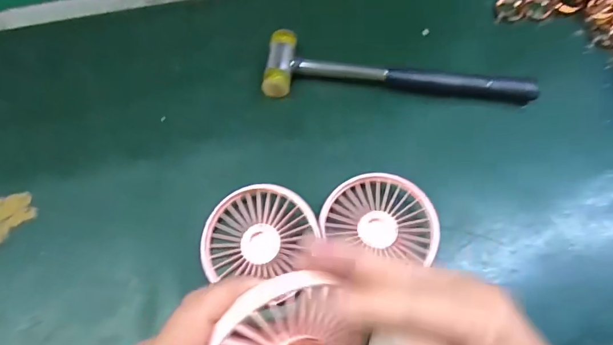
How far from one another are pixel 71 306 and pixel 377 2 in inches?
15.42

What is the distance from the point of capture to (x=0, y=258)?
0.32m

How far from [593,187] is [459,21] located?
19.9 centimetres

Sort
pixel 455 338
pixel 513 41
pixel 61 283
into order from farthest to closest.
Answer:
pixel 513 41, pixel 61 283, pixel 455 338

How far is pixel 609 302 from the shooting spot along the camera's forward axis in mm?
306

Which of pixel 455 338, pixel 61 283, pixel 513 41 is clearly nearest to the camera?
pixel 455 338

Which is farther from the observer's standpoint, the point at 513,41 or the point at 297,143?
the point at 513,41

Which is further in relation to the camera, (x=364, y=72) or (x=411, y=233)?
(x=364, y=72)

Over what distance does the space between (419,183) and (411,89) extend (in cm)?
8.5

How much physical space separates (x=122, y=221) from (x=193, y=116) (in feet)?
0.35

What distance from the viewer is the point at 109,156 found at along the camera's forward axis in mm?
352

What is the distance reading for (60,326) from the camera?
30.6cm

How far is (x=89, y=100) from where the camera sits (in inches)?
14.77

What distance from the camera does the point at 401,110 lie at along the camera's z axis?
36.6 cm

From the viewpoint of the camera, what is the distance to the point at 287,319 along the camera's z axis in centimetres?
21.7

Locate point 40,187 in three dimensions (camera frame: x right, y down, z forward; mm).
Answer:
(-221, 13, 348)

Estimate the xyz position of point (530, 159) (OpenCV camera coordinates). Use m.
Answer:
(0.191, -0.011, 0.356)

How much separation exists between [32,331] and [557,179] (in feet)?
1.39

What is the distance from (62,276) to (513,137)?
382 mm

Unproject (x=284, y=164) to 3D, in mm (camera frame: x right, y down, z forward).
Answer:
(-19, -7, 357)

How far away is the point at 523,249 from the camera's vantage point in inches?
12.82

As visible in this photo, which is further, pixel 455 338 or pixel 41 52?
pixel 41 52

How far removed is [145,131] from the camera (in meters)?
0.37
